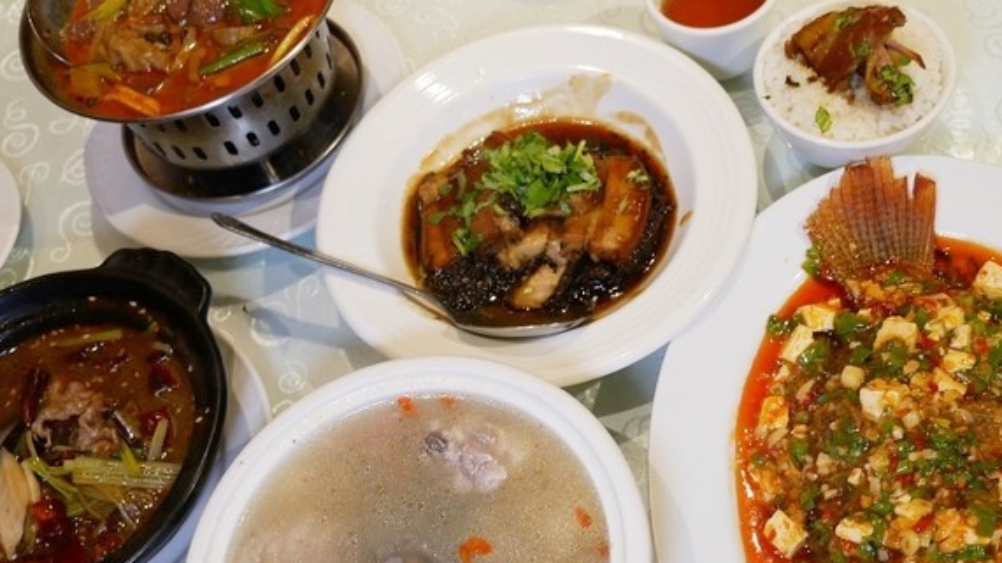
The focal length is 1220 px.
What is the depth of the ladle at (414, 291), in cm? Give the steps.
Opposite edges: (208, 216), (584, 323)
Real size across the view ≈ 21.8 cm
Size in the image = √((584 - 208)² + (323 - 216)²) = 391 px
Depth = focal length × real size / size in the image = 1220 × 21.8 / 391 = 68.0 cm
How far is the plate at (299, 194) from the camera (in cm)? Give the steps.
Opposite edges: (97, 214), (406, 58)
Real size across the view ≈ 22.3 cm
Size in the image = √((406 - 97)² + (214 - 58)²) = 346 px
Depth = focal length × real size / size in the image = 1220 × 22.3 / 346 = 78.6 cm
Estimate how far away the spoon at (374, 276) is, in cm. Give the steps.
Opposite edges: (212, 222), (577, 329)
Real size across the view ≈ 21.3 cm
Size in the image = √((577 - 212)² + (329 - 222)²) = 380 px
Depth = focal length × real size / size in the image = 1220 × 21.3 / 380 = 68.4 cm
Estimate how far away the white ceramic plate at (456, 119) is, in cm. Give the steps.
Opposite edges: (319, 205), (757, 205)
Real size across the view ≈ 25.2 cm
Size in the image = 757 - 319 = 438 px
Depth = focal length × real size / size in the image = 1220 × 25.2 / 438 = 70.2 cm
